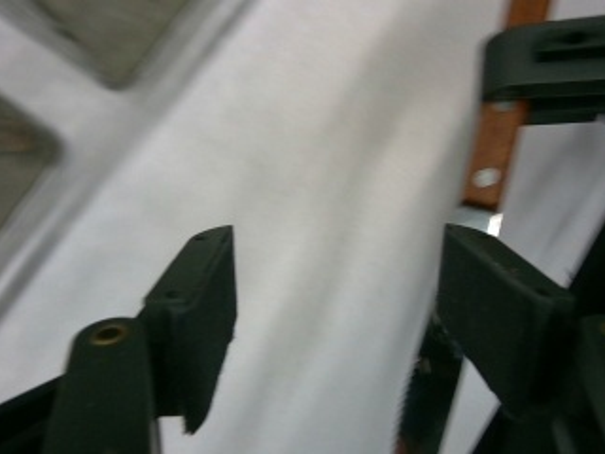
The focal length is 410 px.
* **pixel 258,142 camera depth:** 0.20m.
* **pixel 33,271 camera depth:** 0.19m.
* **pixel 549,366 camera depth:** 0.07m.
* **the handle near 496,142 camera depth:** 0.14m.
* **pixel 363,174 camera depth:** 0.20m.
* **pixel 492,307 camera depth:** 0.08m.
